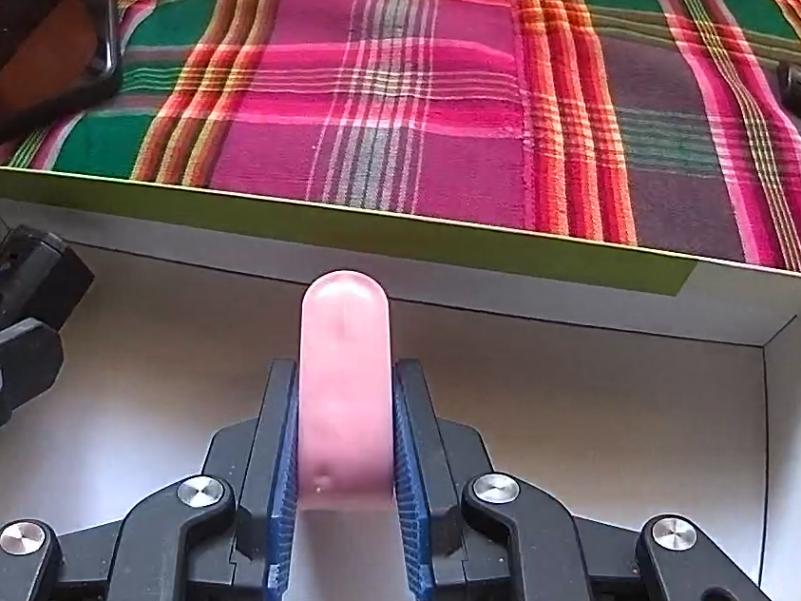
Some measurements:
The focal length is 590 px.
Q: Toward the black phone: must the pink eraser-like block at x=345, y=440 shift left or right in the frame?
A: Left.
Q: Thinking about the pink eraser-like block at x=345, y=440, would the black phone need to go farther away from the camera or closer to the camera to end up in the same spot?
A: Closer.
Q: Is the pink eraser-like block at x=345, y=440 less broad than 0.7cm? (yes/no)
A: No.
